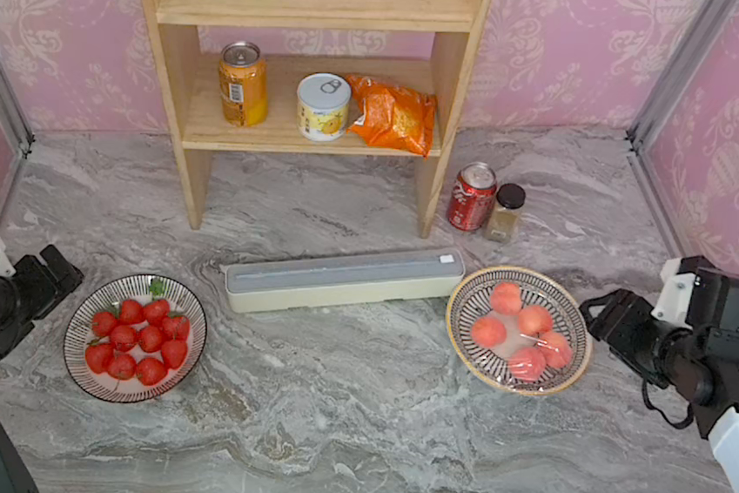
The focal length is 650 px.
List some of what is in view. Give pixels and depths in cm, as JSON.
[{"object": "orange snack bag", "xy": [391, 116], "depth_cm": 89.1}, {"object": "wooden shelf unit", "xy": [319, 43], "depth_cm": 110.5}, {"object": "orange drink can", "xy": [242, 73], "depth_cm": 86.2}, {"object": "white yellow tin can", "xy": [323, 99], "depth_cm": 90.2}, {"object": "red cola can", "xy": [471, 200], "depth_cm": 102.1}, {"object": "spice jar with black lid", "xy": [503, 227], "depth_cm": 104.4}]
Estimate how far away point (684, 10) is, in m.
1.059
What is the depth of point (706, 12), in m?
1.033
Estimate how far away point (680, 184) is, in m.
1.162
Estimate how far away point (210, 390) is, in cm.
91.7
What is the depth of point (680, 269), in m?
0.752
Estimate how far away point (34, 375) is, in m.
0.932
